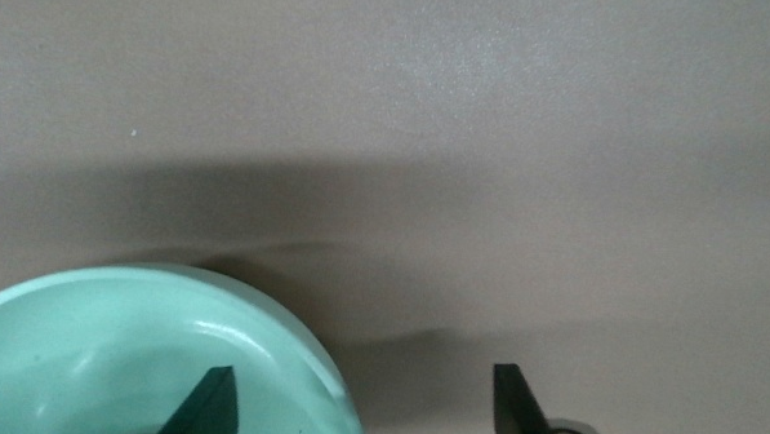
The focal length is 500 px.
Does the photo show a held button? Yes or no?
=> No
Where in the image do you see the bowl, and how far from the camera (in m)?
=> (97, 377), 0.177 meters
